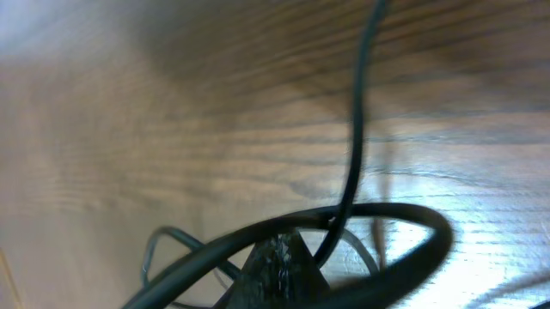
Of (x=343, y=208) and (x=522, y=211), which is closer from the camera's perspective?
(x=522, y=211)

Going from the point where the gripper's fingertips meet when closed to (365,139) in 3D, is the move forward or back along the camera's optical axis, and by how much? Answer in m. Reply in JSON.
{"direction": "forward", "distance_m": 0.057}

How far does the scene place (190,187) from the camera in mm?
235

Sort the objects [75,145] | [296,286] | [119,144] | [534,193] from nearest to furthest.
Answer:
1. [296,286]
2. [534,193]
3. [119,144]
4. [75,145]

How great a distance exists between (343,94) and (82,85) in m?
0.278

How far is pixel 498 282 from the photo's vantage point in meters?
0.133

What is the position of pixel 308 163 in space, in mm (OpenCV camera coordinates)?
(22, 6, 173)

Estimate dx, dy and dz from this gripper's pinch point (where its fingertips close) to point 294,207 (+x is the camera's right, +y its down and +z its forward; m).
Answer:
(0.015, 0.001, 0.090)

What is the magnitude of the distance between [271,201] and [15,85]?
0.419 meters

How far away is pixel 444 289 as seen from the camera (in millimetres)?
147

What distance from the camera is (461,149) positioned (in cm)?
13.0

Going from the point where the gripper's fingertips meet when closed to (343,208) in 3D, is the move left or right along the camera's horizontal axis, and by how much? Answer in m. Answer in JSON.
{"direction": "right", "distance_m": 0.043}

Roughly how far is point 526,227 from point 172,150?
0.231m

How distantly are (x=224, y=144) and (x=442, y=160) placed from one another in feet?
0.450

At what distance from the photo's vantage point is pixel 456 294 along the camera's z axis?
144mm

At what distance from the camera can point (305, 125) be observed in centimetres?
16.9

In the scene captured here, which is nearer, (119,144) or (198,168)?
(198,168)

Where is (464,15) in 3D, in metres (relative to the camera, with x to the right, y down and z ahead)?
(0.083, -0.060, 0.119)

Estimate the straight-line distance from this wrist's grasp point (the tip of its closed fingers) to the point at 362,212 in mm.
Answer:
85

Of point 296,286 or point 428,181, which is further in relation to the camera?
point 428,181

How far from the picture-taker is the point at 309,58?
0.519 feet

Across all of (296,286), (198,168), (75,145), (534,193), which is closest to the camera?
(296,286)

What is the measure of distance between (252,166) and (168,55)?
11.0cm

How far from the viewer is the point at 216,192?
0.219 m

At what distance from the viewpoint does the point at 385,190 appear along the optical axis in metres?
0.152

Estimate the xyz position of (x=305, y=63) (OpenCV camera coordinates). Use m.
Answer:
(0.019, -0.052, 0.160)

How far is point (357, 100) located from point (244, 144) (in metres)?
0.083
